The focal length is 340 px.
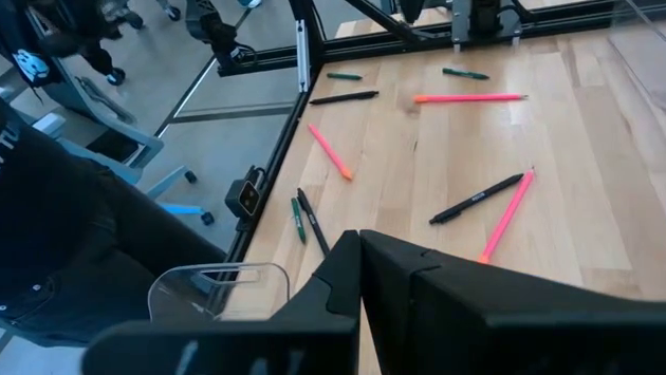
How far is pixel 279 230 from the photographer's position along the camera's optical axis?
1.718ft

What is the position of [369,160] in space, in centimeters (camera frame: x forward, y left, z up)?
(56.5, -6.1, 4.6)

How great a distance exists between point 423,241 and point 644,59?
48.4 cm

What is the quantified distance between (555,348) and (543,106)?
1.999ft

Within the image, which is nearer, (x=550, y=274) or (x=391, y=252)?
(x=391, y=252)

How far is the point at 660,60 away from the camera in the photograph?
0.529m

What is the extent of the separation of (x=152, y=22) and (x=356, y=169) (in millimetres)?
4754

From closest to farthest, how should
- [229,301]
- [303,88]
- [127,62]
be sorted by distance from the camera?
[229,301] < [303,88] < [127,62]

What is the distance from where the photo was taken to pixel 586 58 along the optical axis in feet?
1.893

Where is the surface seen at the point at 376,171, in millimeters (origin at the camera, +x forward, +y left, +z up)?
(545, -71, 26)

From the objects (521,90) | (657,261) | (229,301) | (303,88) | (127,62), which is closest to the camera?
(657,261)

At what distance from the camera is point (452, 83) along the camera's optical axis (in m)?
0.631

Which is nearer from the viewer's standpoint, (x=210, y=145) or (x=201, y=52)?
(x=210, y=145)

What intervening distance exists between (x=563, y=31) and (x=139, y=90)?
336.4cm

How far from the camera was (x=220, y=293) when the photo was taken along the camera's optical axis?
0.472 m

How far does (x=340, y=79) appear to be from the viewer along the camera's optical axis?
29.24 inches

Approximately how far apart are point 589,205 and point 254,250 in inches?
17.83

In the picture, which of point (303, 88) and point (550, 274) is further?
point (303, 88)

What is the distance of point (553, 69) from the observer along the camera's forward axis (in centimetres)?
58.3

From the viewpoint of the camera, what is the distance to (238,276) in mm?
490

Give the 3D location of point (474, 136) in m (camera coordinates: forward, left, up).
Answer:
(0.536, -0.224, 0.081)

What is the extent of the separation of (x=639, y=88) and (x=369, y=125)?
1.365ft

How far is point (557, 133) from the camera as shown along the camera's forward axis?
0.494 metres
